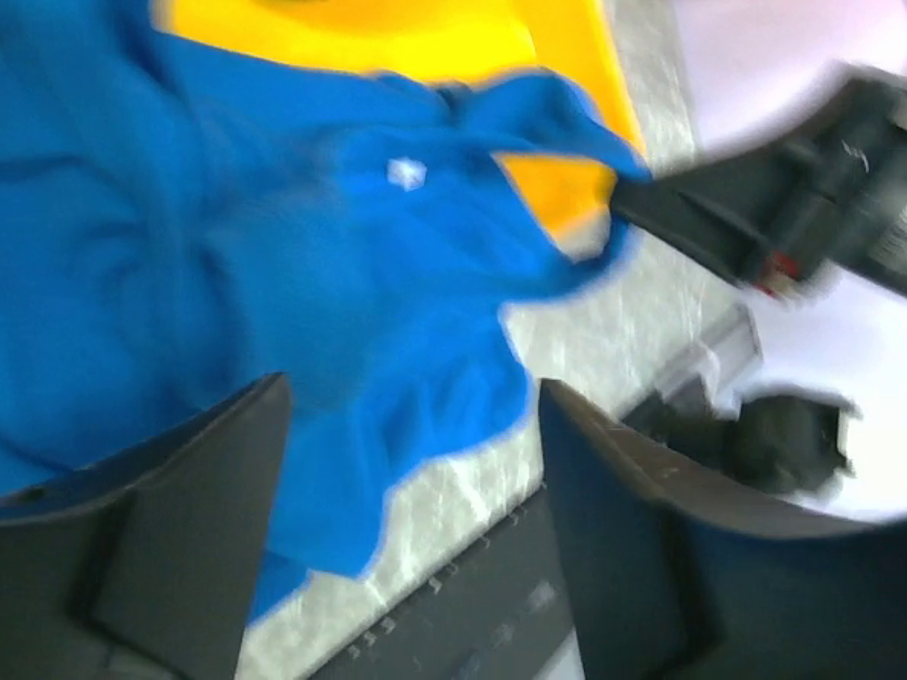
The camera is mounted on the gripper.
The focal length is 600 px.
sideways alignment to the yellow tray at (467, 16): right by 2.3 centimetres
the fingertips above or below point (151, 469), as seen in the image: above
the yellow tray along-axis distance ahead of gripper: 35.6 centimetres
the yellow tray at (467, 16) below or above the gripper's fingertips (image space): above
